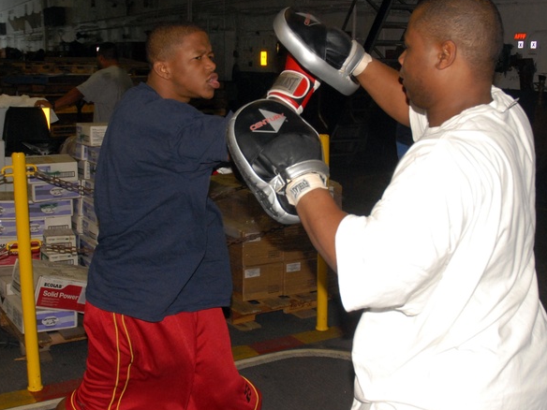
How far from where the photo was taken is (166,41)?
2737mm

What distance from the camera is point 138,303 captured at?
266 centimetres

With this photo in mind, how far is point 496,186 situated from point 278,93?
2.32 ft

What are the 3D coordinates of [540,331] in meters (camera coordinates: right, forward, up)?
(0.66, 1.77, -0.32)

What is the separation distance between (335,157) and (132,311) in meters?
11.7

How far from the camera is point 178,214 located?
8.72ft

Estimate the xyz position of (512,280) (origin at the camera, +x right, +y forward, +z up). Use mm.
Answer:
(561, 1671, -177)

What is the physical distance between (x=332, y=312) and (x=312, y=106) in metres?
6.53

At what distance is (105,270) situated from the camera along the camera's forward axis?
2767 mm

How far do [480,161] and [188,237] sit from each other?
143 cm

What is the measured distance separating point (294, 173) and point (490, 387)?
2.18 feet

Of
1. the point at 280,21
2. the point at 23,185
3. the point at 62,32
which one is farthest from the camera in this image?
the point at 62,32

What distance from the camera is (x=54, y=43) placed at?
25552 millimetres

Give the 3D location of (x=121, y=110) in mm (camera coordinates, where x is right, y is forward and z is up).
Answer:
(-588, 2669, 363)

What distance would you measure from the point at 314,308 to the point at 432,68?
4317 millimetres

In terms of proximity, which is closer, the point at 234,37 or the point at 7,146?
the point at 7,146

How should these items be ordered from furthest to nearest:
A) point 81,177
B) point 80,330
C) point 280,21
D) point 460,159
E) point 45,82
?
point 45,82, point 81,177, point 80,330, point 280,21, point 460,159

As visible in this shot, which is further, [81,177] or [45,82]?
[45,82]

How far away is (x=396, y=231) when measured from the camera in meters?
1.41

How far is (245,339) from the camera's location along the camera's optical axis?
5.18 meters

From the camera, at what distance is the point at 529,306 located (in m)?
1.72

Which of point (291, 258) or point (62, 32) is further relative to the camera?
point (62, 32)

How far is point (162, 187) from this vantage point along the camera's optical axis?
8.53 feet
